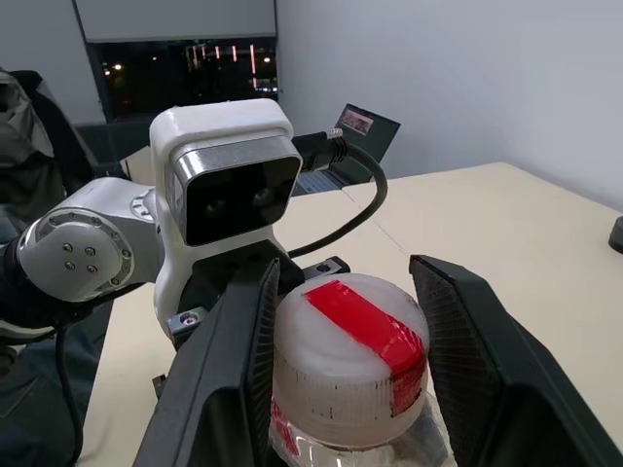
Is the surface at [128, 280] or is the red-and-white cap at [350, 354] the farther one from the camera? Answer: surface at [128, 280]
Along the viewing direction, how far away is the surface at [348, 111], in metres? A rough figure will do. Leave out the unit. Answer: 1.11
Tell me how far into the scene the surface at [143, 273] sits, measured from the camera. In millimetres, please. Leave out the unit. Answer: 226
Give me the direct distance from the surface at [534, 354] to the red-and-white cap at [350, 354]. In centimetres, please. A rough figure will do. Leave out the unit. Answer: 3
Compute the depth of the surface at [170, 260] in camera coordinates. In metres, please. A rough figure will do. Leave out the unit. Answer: 0.15
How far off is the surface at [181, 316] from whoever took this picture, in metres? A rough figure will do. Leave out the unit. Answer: 0.13
